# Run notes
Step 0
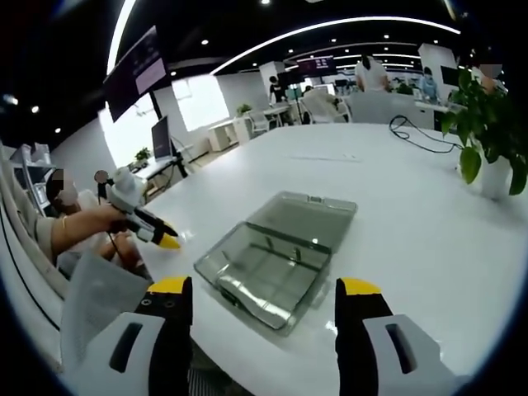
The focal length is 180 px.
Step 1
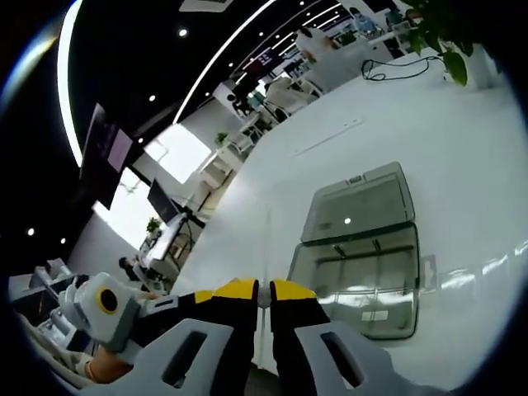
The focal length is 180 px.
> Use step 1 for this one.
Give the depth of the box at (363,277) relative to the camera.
0.18 m
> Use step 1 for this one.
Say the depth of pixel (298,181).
0.45 m
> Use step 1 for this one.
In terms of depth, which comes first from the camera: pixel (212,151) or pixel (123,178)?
Pixel (123,178)
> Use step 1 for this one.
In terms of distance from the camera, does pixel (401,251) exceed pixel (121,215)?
No
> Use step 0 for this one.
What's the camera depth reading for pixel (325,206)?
0.30 m
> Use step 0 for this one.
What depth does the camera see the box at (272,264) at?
0.26 m
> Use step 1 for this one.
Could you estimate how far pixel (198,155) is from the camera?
5.09 m
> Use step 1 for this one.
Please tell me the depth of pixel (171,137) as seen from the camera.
4.72 m
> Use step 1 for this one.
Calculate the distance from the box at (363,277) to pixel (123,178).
5.29 m
